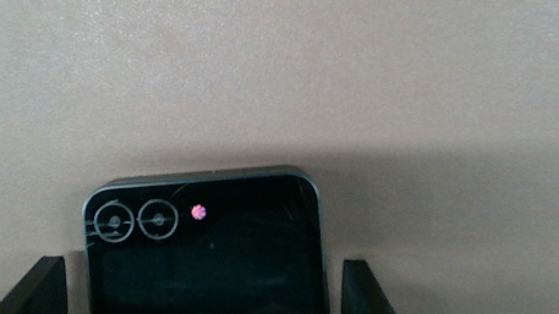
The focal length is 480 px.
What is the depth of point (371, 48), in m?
0.157
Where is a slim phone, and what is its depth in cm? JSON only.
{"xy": [208, 275], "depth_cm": 14.4}
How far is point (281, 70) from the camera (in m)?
0.157
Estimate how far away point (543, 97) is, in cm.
15.6
